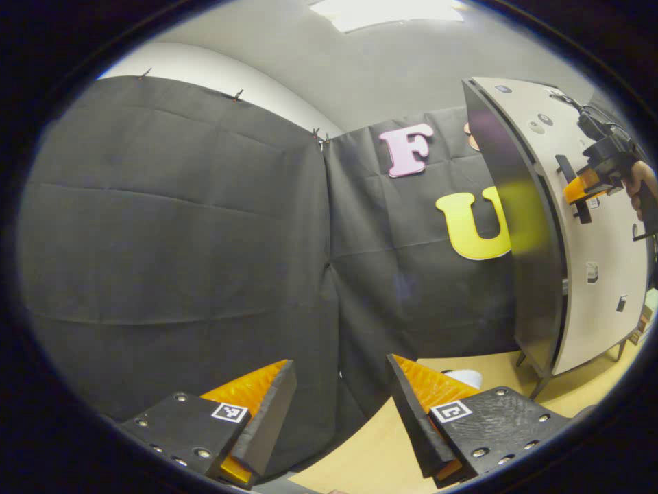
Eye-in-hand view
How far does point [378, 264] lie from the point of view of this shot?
around 101.6 cm
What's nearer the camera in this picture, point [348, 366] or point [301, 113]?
point [348, 366]
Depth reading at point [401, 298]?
around 93.9 cm
